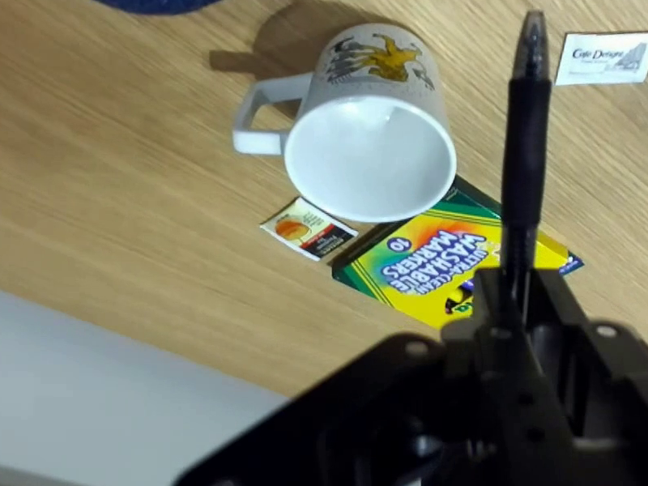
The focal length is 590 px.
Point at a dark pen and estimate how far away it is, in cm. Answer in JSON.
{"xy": [530, 82], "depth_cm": 15.0}
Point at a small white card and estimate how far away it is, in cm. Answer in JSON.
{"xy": [603, 57], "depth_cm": 36.7}
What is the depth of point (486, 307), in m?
0.148
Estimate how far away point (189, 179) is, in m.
0.463
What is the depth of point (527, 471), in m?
0.080
